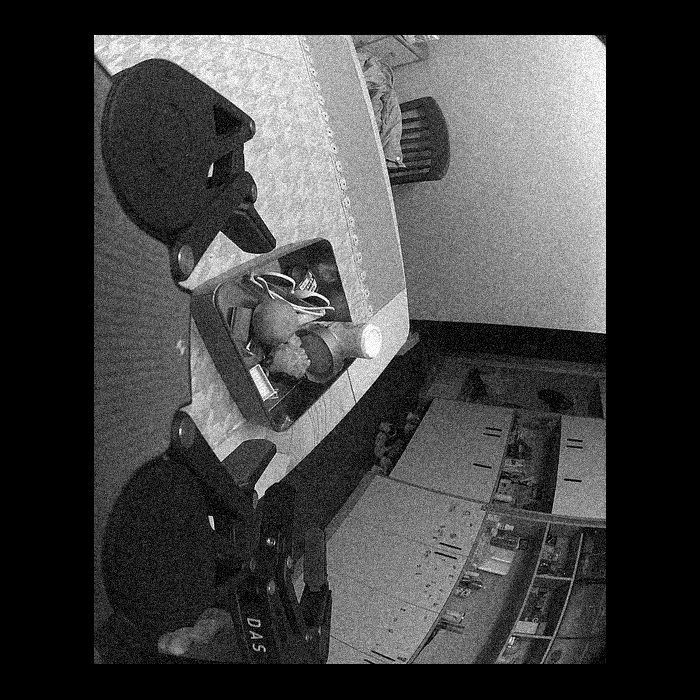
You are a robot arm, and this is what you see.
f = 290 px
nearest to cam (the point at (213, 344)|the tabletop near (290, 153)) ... point at (213, 344)
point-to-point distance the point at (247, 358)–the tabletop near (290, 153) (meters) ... 0.306
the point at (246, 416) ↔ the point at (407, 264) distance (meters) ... 1.240
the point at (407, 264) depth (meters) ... 1.397
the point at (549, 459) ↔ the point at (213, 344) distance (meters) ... 2.733
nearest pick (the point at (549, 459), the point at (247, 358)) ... point at (247, 358)
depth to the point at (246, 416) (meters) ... 0.348
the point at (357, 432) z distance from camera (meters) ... 2.012
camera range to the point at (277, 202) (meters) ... 0.364
